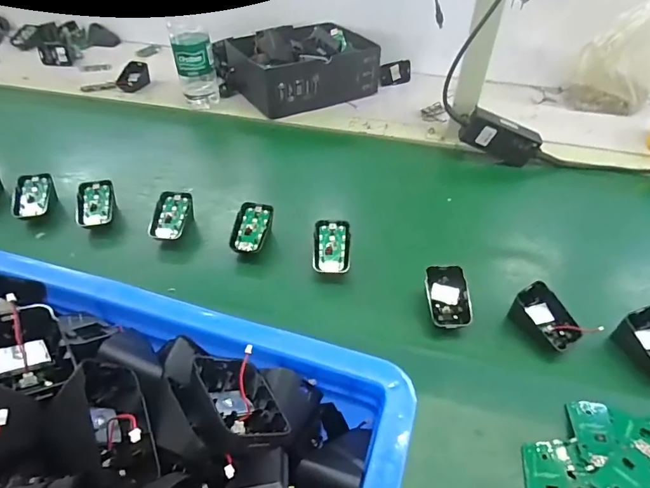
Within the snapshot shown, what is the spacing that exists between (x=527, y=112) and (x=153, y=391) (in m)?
0.80

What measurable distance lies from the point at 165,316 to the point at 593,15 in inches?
35.29

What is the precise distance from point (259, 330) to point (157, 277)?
0.31 m

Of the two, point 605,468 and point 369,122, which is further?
point 369,122

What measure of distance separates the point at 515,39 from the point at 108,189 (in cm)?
81.2

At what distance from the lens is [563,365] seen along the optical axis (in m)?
0.44

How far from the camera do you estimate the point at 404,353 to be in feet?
1.65

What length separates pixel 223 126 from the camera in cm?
76.6

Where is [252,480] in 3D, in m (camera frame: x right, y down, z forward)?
(-0.040, 0.132, 0.238)

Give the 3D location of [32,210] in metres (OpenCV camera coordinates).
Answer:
(-0.395, -0.045, 0.575)

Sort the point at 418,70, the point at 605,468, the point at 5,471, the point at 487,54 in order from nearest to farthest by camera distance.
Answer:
the point at 5,471 < the point at 605,468 < the point at 487,54 < the point at 418,70

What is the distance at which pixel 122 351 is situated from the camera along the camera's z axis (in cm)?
26.3

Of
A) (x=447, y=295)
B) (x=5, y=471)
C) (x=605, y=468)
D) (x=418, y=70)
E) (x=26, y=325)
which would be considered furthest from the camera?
(x=418, y=70)

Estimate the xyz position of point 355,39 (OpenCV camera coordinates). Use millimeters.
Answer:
(64, -423, 879)

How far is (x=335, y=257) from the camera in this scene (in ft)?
1.67

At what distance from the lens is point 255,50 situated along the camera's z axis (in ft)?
2.60

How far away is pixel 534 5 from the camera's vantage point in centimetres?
81.2

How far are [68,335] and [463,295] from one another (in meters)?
0.37

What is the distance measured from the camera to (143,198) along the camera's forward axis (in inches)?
24.57

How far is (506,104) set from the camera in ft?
2.71

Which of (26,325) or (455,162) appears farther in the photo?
(455,162)

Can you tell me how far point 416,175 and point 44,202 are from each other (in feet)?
1.90

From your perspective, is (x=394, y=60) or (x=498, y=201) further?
(x=394, y=60)
